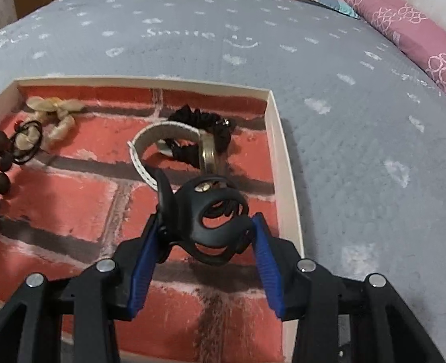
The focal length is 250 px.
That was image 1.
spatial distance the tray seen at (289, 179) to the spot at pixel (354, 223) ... 7.9cm
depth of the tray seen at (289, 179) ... 16.7cm
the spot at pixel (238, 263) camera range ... 15.7cm
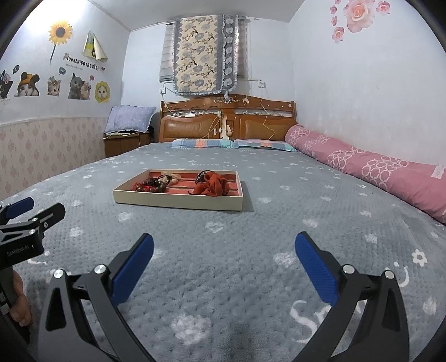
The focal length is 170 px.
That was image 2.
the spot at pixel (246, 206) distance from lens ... 39.1cm
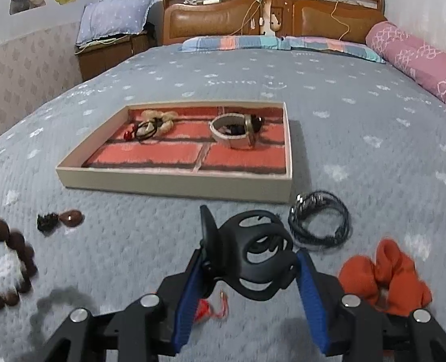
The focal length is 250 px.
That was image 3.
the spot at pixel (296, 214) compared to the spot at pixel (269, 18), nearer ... The spot at pixel (296, 214)
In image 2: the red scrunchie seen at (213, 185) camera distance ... 37.2cm
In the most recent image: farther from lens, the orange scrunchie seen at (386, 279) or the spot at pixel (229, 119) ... The spot at pixel (229, 119)
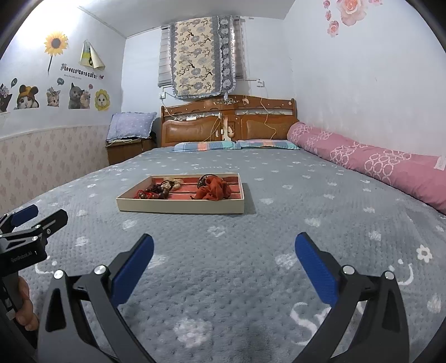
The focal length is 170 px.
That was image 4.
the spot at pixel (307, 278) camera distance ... 17.2cm
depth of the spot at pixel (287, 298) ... 14.9cm
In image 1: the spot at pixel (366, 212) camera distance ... 19.6cm
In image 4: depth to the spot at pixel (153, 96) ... 205.0cm
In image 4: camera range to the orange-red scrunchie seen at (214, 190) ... 38.2cm
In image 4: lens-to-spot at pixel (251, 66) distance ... 186.9cm
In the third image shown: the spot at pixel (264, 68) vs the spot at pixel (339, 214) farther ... The spot at pixel (264, 68)
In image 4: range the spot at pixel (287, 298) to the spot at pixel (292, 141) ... 178.8cm
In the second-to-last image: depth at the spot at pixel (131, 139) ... 41.9cm
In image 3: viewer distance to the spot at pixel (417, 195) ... 25.1cm
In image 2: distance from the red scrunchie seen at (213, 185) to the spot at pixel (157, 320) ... 28.9cm
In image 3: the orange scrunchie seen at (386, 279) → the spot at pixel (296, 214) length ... 11.0cm
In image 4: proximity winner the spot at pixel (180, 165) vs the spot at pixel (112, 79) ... The spot at pixel (180, 165)
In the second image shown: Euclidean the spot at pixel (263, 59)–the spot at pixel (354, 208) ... 227.6cm
